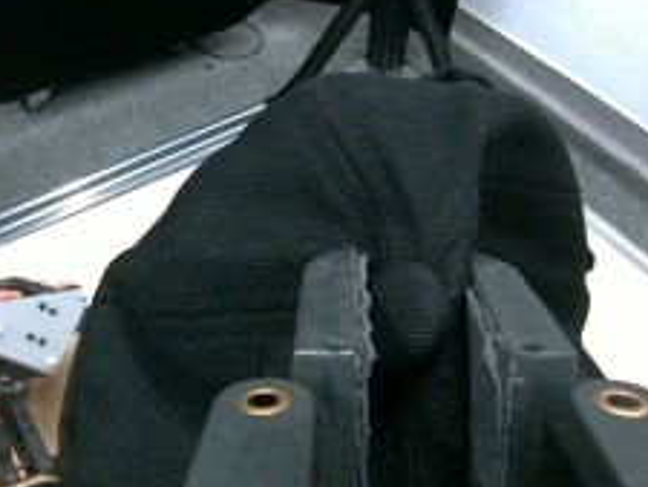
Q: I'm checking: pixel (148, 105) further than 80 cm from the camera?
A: yes
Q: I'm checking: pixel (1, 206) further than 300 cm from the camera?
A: no
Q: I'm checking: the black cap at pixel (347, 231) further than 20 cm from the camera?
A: no
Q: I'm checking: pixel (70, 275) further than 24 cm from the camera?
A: yes
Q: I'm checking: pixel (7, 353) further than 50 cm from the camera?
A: no
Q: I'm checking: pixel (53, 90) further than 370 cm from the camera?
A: no
